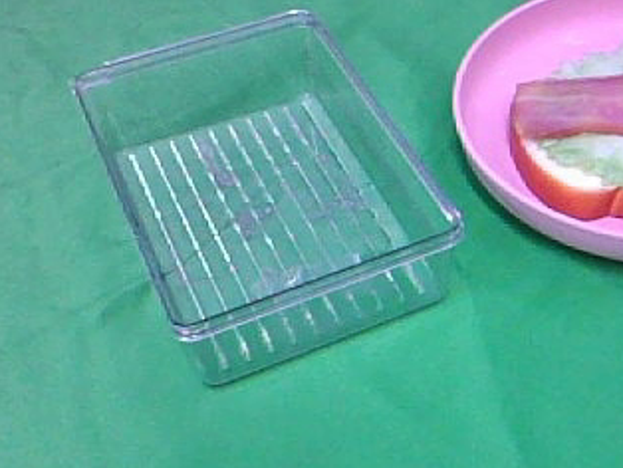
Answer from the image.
Measured from the camera, is the point at [118, 463] farther than the point at [64, 163]?
a. No
b. Yes
a. No
quick q: the point at [431, 429] farther from cam than the point at [44, 133]?
a. Yes
b. No
b. No
If I'm looking through this camera, how far away is the point at [284, 183]?
a. 316 mm
b. 524 mm
c. 1437 mm
d. 868 mm
b. 524 mm
